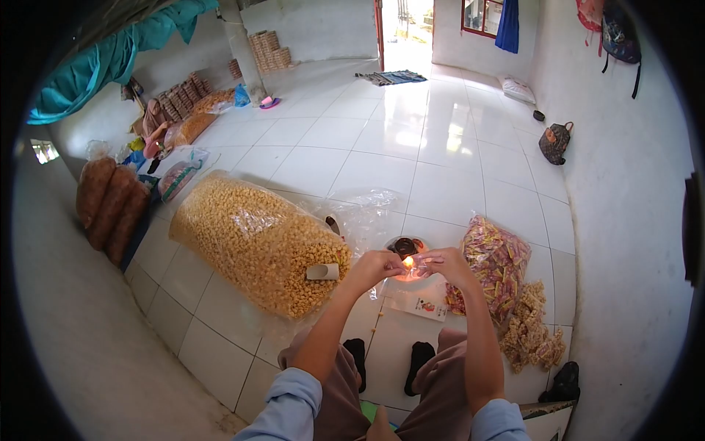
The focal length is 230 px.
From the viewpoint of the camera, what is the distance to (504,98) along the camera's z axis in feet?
5.620

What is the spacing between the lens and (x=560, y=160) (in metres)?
1.100

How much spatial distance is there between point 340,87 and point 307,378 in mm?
2275

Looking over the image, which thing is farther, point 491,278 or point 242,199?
point 242,199

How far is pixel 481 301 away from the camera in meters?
0.326

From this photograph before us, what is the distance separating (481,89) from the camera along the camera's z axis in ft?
6.139

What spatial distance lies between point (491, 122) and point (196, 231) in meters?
2.184

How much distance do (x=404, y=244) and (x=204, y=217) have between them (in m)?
0.796

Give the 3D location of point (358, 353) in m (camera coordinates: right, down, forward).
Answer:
(0.008, 0.426, 0.693)

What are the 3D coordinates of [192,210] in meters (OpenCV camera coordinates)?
(-0.692, -0.079, 0.770)

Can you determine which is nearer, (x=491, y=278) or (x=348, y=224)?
(x=491, y=278)

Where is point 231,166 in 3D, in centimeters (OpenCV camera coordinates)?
(-86.3, -43.5, 135.6)

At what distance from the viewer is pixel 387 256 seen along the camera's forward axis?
0.422 m

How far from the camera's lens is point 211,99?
88.80 inches

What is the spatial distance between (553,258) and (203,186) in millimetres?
1728

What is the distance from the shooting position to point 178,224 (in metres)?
0.810

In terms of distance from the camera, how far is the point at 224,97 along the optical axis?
2.290 m

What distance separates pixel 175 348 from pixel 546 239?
1.953 meters

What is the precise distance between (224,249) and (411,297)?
0.714m

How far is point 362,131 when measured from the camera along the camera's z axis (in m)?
1.453
